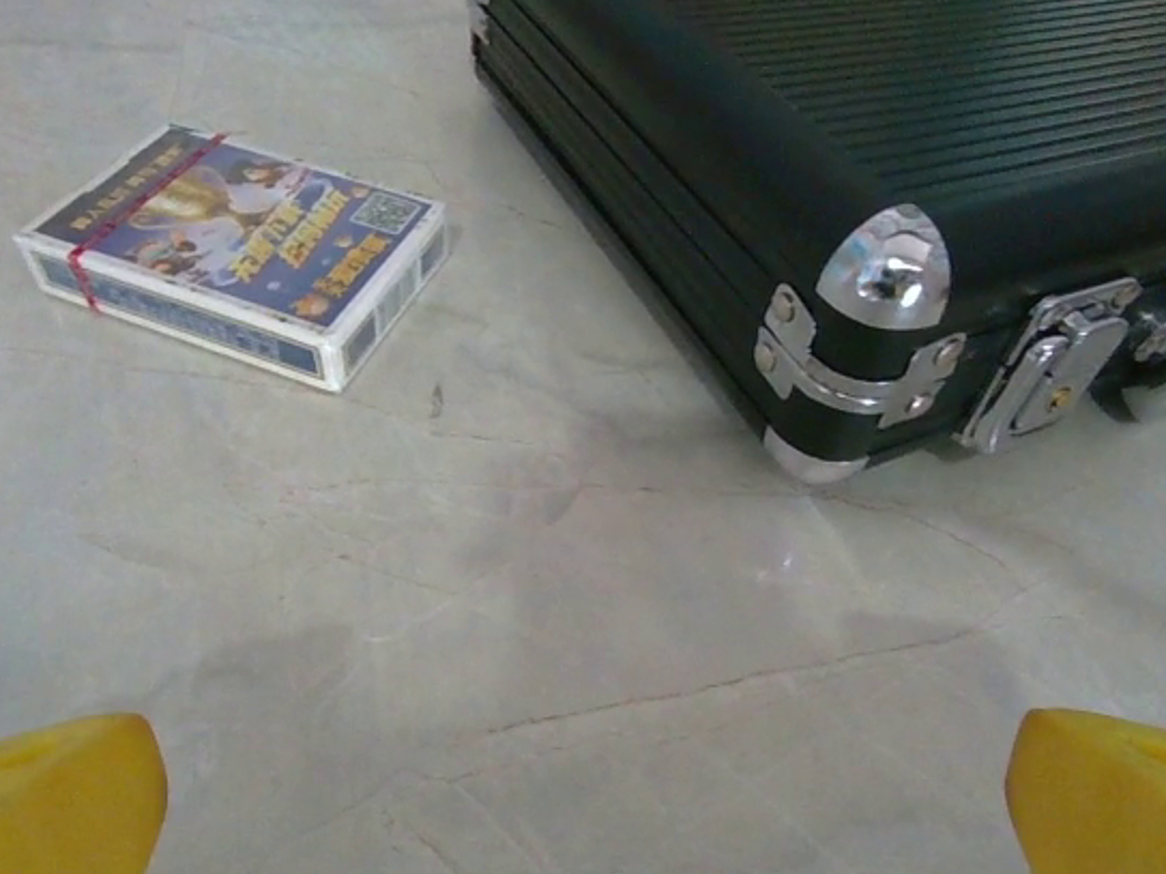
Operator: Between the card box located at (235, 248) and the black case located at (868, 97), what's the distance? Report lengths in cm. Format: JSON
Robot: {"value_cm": 15.0}
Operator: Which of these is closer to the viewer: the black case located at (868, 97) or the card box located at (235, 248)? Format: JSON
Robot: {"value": "black case"}
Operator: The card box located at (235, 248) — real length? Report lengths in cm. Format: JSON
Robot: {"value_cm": 8.9}
